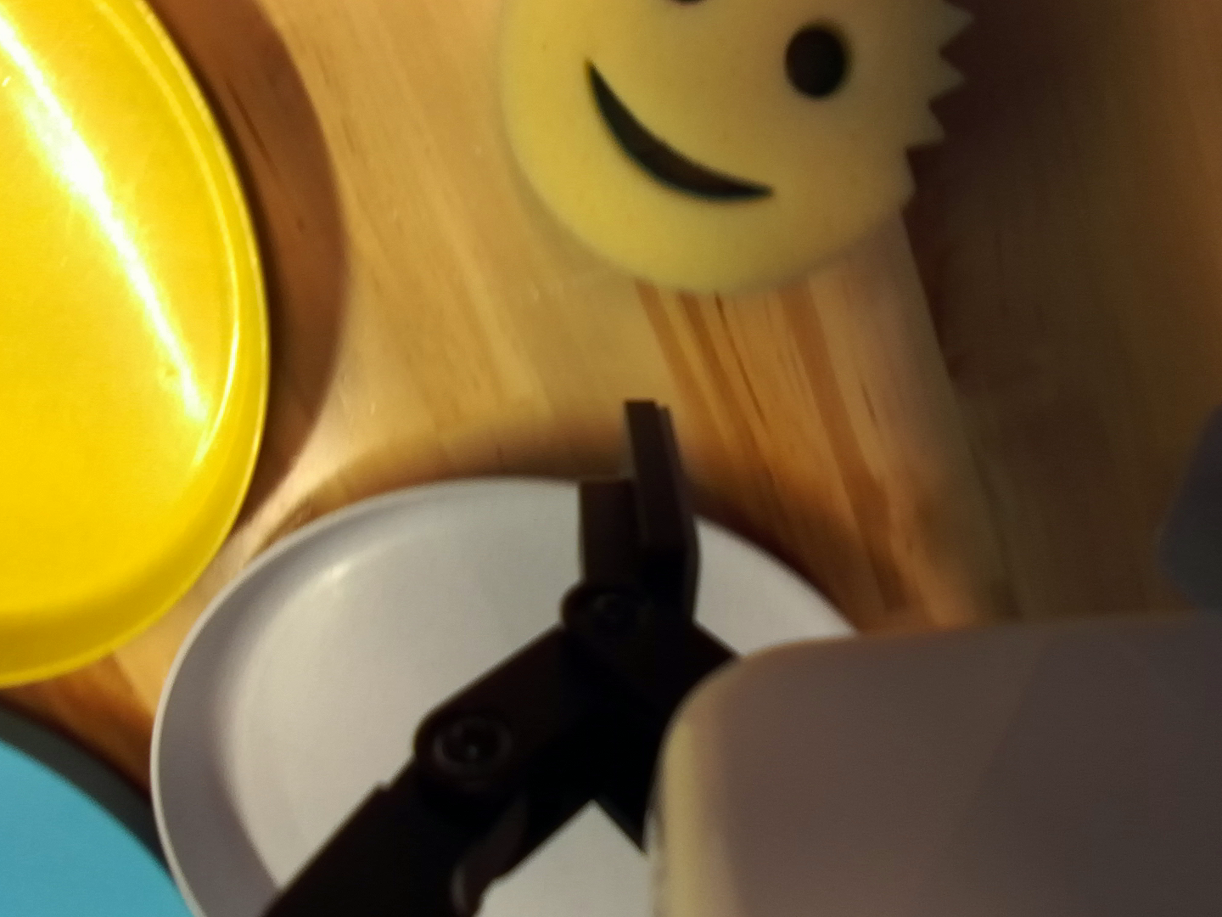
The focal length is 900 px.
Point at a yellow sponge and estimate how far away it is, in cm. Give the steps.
Pixel: (718, 119)
Endpoints: (512, 145), (917, 145)
Size in the image = 917 − 512 = 405 px
Real size ≈ 8.4 cm
Distance from the camera = focal length × real size / size in the image = 900 × 8.4 / 405 = 18.7 cm
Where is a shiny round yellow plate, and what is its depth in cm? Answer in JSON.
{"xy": [5, 284], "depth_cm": 26.0}
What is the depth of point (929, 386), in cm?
24.7
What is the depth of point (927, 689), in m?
0.073
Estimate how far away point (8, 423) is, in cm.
27.7
